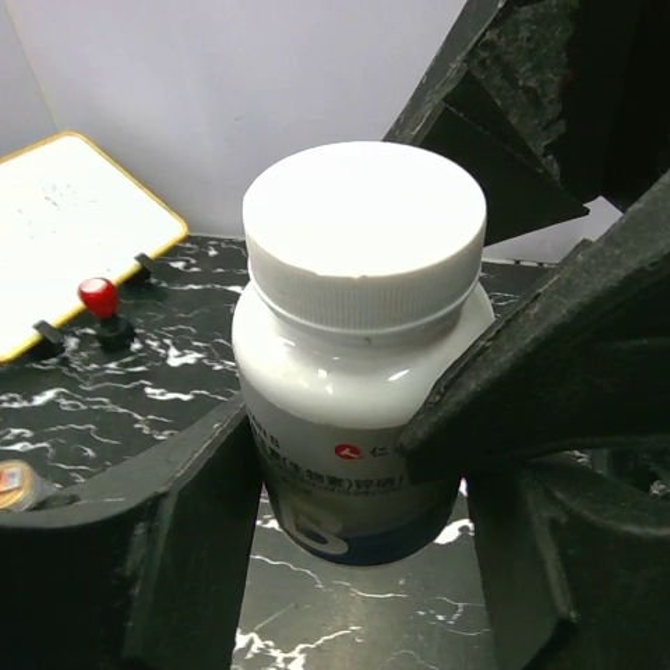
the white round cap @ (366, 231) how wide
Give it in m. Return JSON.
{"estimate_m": 0.036}
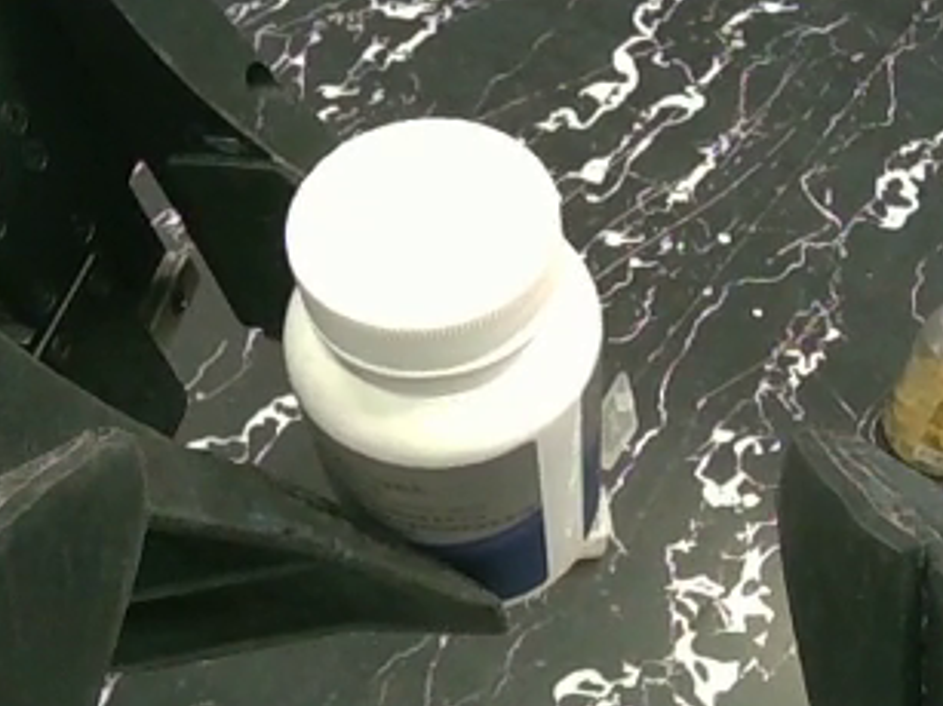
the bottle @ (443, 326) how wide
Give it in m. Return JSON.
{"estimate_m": 0.048}
